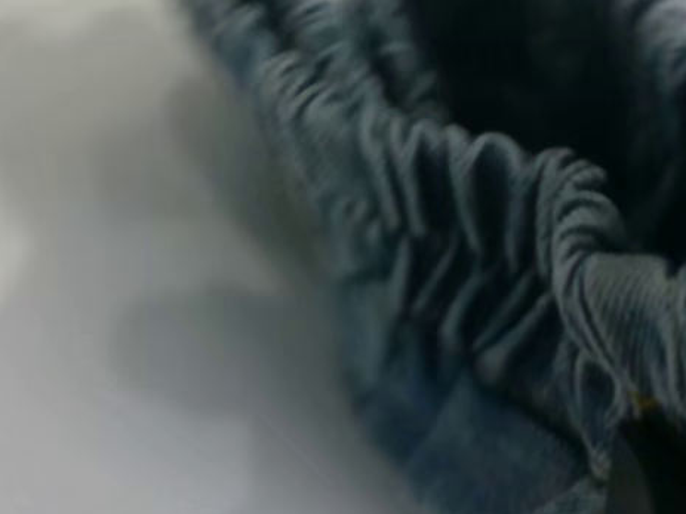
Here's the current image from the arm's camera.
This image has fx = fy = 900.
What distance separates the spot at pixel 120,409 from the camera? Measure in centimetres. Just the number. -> 17.5
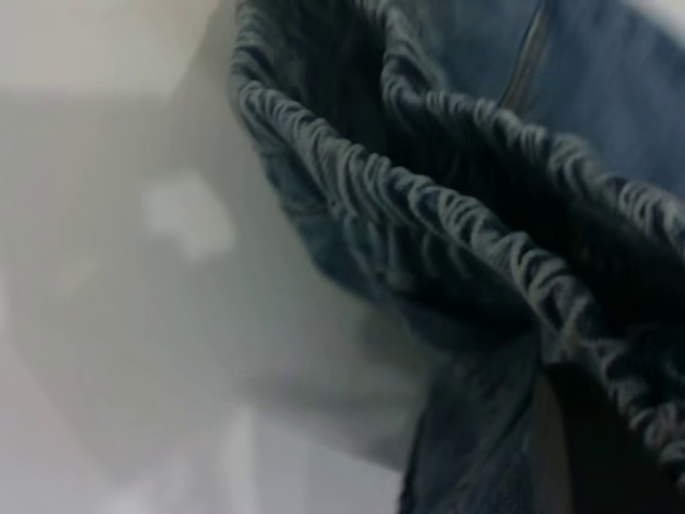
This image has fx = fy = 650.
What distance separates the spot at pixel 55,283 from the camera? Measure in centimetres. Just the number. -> 20.1
